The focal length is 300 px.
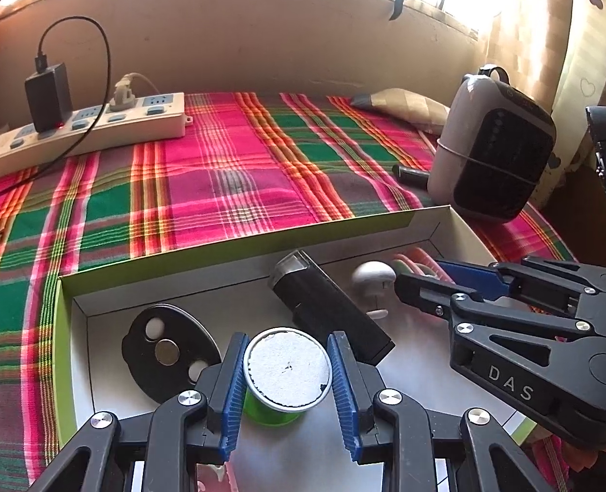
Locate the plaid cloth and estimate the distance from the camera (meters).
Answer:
(210, 177), 0.217 meters

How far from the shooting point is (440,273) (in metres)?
0.17

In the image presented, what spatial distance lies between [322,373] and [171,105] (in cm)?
28.3

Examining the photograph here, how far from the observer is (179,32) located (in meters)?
0.33

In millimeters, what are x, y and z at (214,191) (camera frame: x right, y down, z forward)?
(-64, -41, 211)

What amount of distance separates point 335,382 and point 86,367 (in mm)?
113

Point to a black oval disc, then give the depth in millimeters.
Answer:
(169,352), 101 millimeters

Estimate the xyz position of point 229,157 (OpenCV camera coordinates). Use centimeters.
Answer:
(-6.4, -7.9, 25.1)

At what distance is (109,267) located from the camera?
4.37 inches

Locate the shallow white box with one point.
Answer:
(443,231)

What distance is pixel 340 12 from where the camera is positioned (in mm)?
377

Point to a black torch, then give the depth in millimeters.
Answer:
(327, 308), 129 millimeters

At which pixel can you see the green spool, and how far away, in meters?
(287, 374), 0.099 meters

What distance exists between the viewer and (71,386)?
8.3 centimetres

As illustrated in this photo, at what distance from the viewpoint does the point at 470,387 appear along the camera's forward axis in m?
0.14

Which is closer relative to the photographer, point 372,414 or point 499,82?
point 372,414

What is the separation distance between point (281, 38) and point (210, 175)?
327 mm

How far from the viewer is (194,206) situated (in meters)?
0.20

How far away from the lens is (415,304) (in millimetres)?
154

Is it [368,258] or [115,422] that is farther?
[368,258]

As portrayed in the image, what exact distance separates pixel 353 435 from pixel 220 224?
0.504 ft

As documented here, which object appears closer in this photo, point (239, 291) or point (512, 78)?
point (239, 291)
